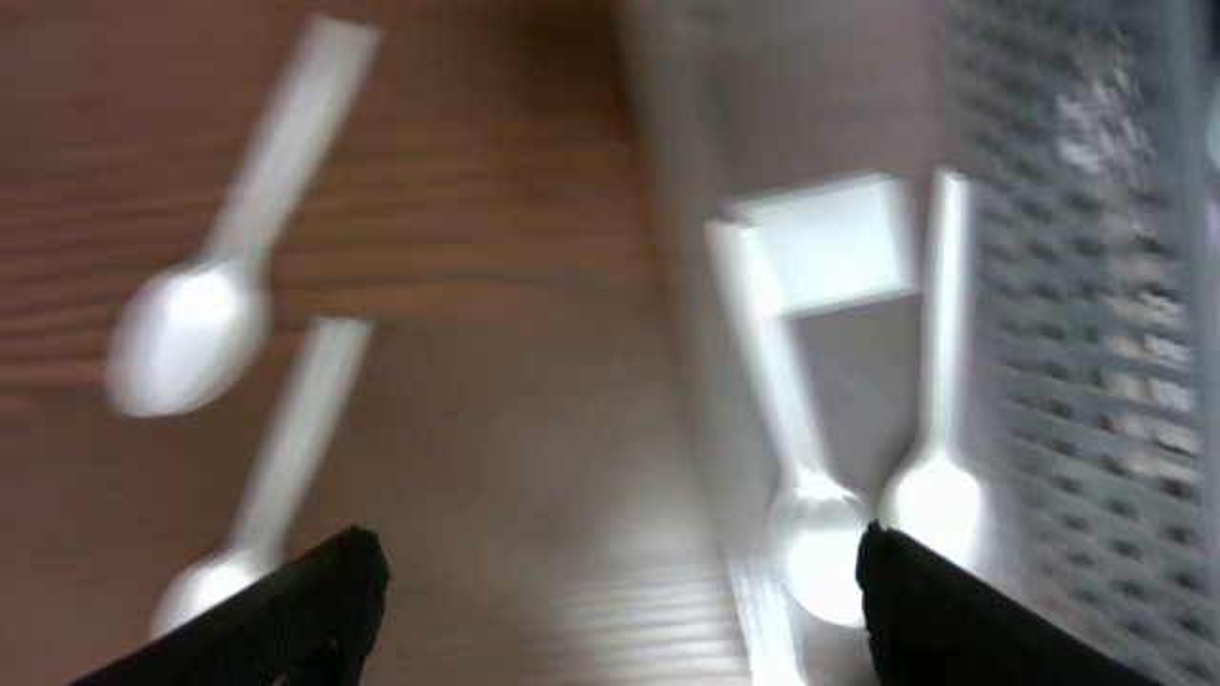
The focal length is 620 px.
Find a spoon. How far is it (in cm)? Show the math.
Pixel: (193, 322)
Opposite edges: (136, 414), (377, 41)
Size in the image = sqrt((377 - 136)^2 + (414 - 41)^2) = 444 px
True size ≈ 17.9 cm
Depth = focal length * true size / size in the image = 620 * 17.9 / 444 = 25.0 cm
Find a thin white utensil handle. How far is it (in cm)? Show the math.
Pixel: (325, 77)
Opposite edges: (260, 124), (323, 156)
Size in the image = sqrt((323 - 260)^2 + (156 - 124)^2) = 71 px
True size ≈ 2.7 cm
Depth = focal length * true size / size in the image = 620 * 2.7 / 71 = 23.6 cm
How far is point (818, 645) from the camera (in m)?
0.256
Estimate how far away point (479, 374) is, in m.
0.246
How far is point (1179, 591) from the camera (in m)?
0.175
